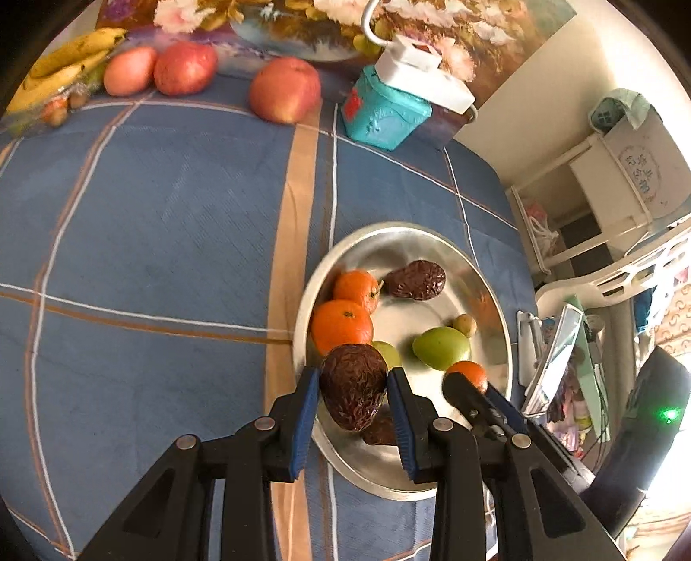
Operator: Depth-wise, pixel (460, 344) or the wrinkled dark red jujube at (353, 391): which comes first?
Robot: wrinkled dark red jujube at (353, 391)
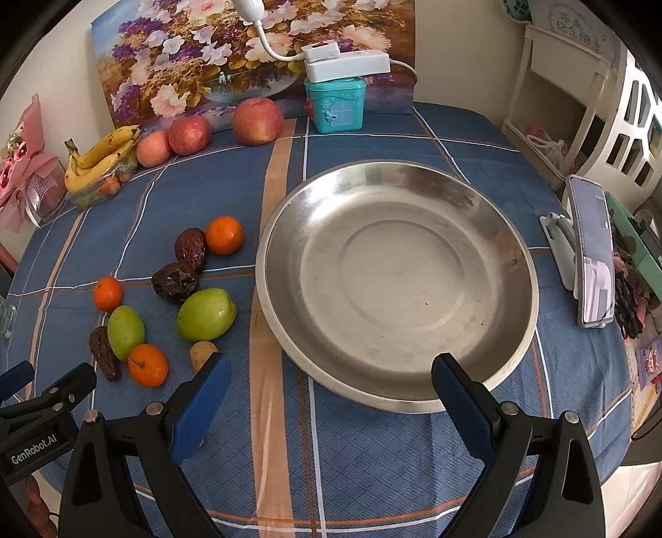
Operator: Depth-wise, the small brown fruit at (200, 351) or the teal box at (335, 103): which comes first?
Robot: small brown fruit
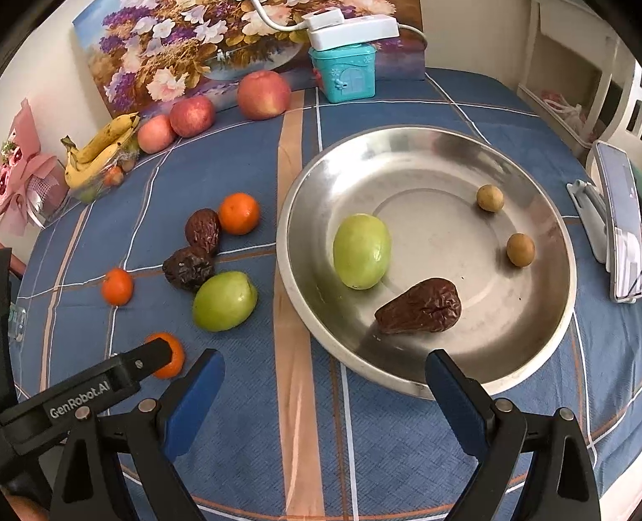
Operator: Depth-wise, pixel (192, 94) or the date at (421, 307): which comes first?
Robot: date at (421, 307)
